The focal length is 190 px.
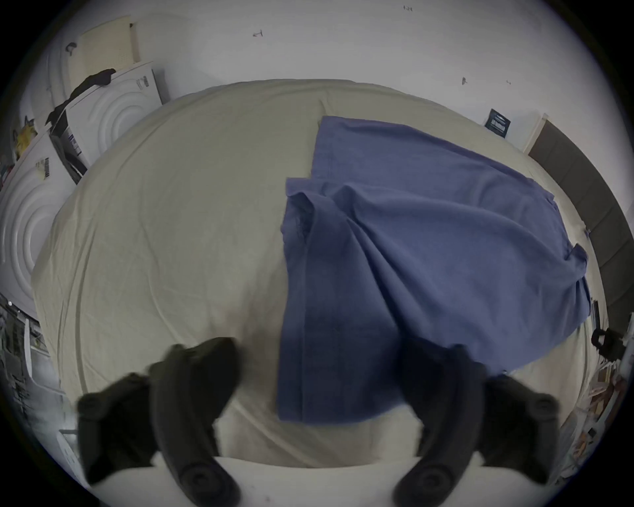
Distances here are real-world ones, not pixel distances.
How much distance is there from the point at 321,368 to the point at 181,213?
19.0 centimetres

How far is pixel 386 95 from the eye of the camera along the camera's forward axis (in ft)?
1.359

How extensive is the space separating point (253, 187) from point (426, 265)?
18.0 centimetres

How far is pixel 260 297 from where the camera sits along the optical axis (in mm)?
118

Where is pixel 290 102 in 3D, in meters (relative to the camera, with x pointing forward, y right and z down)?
(0.311, -0.057, -0.323)

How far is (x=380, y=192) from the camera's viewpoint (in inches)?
6.42

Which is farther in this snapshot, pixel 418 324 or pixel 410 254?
pixel 410 254

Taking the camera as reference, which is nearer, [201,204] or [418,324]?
[418,324]

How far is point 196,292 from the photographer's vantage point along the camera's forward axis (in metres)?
0.117

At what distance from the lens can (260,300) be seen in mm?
117

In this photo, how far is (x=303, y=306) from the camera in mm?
121

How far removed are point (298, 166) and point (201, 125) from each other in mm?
278

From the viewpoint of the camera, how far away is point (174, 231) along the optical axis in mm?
143

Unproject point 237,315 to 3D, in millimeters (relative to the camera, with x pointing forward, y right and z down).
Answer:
(112, -52, 40)

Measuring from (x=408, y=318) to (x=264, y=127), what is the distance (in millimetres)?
311

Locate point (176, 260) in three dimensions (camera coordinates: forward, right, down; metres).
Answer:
(0.129, -0.118, 0.005)

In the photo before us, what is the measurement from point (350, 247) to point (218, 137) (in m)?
0.267

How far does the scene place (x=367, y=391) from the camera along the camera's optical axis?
10.8cm

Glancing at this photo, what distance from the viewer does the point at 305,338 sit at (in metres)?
0.121

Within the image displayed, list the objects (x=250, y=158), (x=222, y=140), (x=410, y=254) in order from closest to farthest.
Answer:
(x=410, y=254) < (x=250, y=158) < (x=222, y=140)

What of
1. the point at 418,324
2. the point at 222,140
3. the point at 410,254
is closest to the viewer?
the point at 418,324

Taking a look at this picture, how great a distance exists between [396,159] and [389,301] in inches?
6.65
